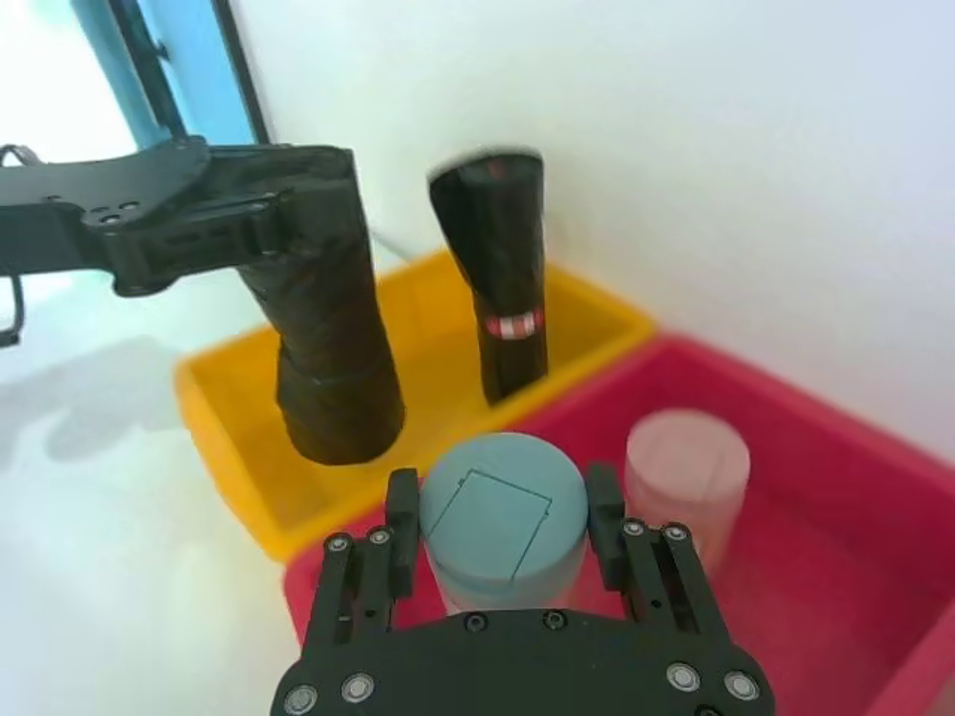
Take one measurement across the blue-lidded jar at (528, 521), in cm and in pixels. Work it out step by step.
True size ≈ 4.3 cm
Opposite edges: (421, 521), (587, 521)
Apparent size = 587 − 421 = 166 px
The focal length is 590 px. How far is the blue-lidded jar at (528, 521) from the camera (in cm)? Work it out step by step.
Distance = focal length × true size / apparent size = 590 × 4.3 / 166 = 15.3 cm
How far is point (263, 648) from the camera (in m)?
0.292
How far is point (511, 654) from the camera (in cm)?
9.6
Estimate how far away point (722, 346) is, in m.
0.323
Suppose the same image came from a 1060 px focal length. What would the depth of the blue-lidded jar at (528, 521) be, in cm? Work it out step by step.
Distance = focal length × true size / apparent size = 1060 × 4.3 / 166 = 27.5 cm
